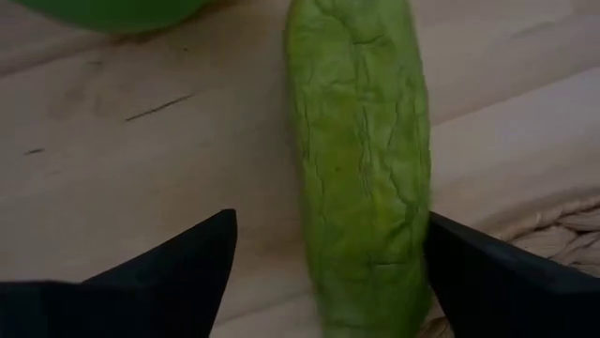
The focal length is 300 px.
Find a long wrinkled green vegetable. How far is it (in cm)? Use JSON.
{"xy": [359, 89], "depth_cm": 7.9}
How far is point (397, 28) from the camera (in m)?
0.081
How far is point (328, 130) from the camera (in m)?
0.080
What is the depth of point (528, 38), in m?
0.122
